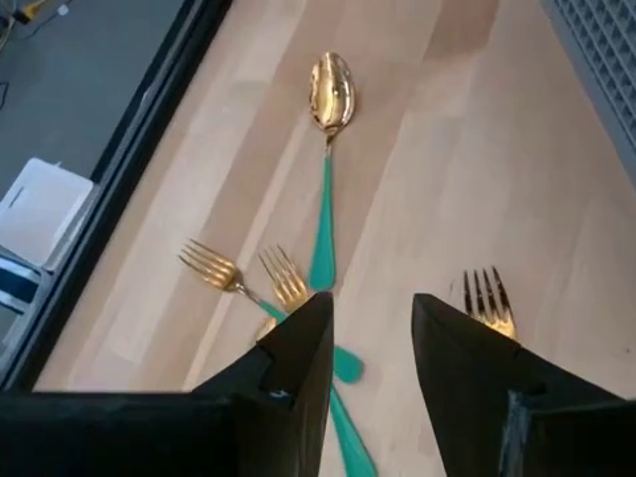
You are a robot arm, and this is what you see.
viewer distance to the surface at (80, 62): 84.1 inches
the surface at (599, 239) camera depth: 10.4 inches
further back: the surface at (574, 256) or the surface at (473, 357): The surface at (574, 256)
